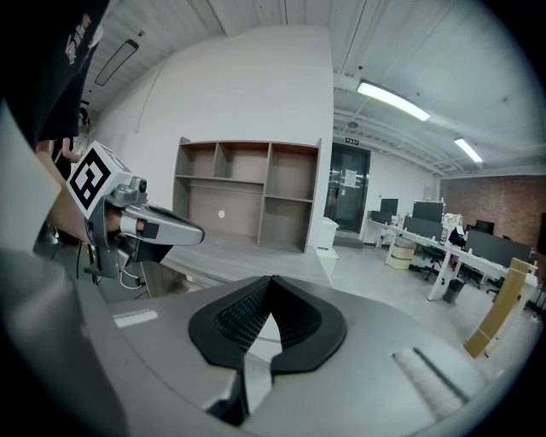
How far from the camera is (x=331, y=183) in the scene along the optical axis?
336.2 centimetres

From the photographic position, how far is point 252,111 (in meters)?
0.729

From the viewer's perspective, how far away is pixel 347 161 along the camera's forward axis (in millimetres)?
3185

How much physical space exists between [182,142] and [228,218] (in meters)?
0.615

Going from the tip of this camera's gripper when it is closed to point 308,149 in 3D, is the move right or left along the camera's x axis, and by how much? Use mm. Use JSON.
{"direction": "right", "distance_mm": 194}

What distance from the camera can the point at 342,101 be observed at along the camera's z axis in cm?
172.3

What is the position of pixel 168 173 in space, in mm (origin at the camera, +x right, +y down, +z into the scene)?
(-872, -333, 868)

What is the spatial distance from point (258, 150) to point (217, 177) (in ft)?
0.974

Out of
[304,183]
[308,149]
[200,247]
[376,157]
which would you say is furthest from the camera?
[376,157]

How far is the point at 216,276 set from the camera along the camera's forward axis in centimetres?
37.9

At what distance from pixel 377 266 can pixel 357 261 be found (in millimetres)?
420

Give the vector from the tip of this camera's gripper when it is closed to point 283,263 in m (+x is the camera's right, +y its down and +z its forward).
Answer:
(0.050, 0.158, 0.421)

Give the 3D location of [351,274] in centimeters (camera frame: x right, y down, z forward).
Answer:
(124.2, 96.2, 175.0)

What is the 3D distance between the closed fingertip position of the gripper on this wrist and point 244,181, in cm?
62.4

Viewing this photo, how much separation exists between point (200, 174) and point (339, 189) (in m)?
3.464

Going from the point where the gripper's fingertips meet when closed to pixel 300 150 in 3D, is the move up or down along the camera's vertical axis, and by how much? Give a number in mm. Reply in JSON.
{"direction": "up", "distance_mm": 403}

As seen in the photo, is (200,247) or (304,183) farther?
(304,183)

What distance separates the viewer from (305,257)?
60.8cm

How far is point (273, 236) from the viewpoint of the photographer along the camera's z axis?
0.807 meters

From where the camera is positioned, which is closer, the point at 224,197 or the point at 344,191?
the point at 224,197

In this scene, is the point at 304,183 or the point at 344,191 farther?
the point at 344,191

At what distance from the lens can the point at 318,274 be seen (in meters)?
0.461

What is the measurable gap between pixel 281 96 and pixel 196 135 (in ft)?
2.217

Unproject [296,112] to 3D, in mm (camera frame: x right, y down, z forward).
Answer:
(147, -654, 696)

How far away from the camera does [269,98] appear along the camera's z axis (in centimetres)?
70.3

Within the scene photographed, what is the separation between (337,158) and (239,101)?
3.310m

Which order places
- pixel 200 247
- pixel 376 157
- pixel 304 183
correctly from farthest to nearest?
pixel 376 157 > pixel 304 183 > pixel 200 247
